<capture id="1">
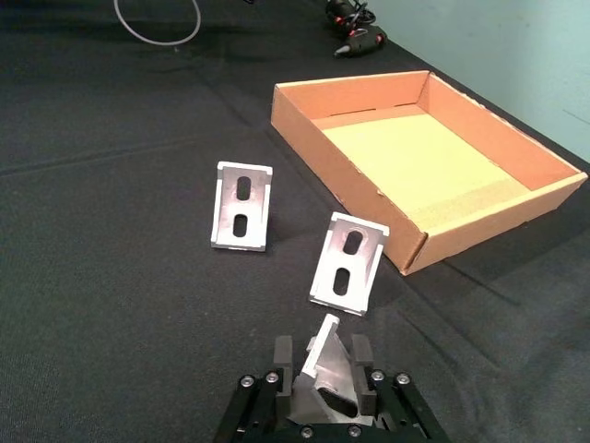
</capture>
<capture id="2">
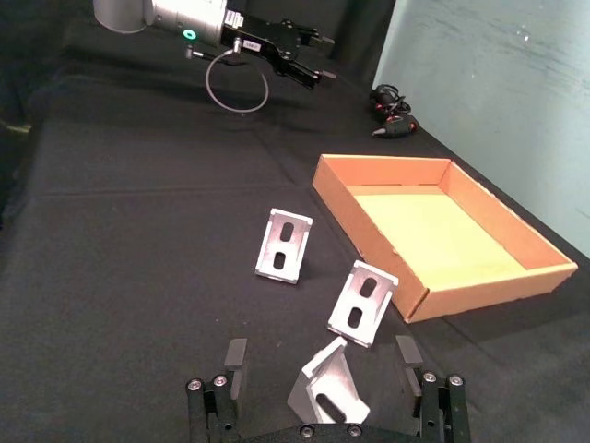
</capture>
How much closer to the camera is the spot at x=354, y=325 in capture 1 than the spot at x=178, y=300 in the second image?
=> 44 millimeters.
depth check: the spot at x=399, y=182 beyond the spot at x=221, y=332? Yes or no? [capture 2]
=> Yes.
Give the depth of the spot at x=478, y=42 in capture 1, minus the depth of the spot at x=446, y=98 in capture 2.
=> -222 millimeters.
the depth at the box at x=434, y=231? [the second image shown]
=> 418 millimeters.
